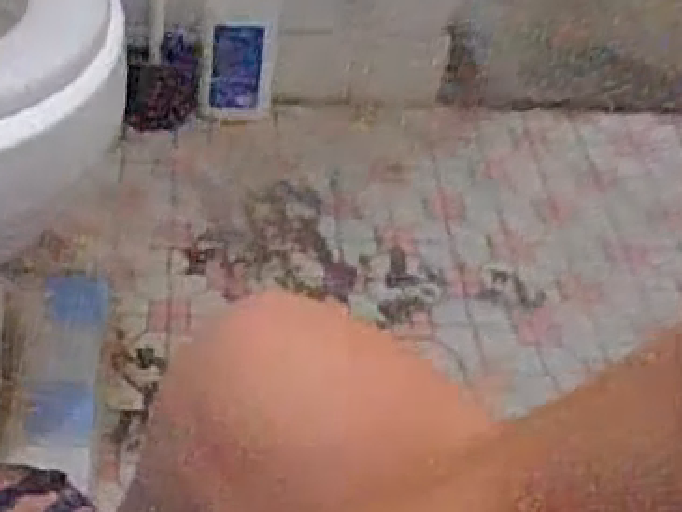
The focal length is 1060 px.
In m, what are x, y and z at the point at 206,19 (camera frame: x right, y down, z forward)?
(-0.163, -0.284, 1.277)

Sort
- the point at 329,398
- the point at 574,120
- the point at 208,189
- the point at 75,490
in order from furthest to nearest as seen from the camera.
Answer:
the point at 574,120
the point at 208,189
the point at 329,398
the point at 75,490

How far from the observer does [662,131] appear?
147.3 cm

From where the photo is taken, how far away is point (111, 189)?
3.960 feet

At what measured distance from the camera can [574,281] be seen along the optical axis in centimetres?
119.7

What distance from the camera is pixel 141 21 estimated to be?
126.6 cm

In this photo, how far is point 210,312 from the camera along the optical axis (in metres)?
1.119

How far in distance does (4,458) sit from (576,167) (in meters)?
0.823

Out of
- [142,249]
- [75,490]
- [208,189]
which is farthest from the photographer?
[208,189]

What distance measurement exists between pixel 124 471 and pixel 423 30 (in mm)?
731

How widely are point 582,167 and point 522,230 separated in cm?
19.5

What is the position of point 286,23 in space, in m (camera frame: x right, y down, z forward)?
(-0.068, -0.276, 1.283)

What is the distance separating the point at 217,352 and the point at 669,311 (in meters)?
0.459

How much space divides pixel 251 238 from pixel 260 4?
0.896 ft

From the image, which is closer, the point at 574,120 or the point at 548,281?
the point at 548,281

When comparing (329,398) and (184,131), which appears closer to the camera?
(329,398)

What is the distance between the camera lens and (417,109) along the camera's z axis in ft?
4.860

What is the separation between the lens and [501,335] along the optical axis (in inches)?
45.34

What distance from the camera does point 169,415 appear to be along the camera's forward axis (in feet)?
3.271

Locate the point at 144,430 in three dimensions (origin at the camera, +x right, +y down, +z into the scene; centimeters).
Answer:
(-18.3, 16.4, 97.2)

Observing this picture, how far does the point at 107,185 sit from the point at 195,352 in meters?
0.253

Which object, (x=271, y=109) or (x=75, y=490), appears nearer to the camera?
(x=75, y=490)

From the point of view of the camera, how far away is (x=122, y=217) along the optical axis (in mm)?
1180
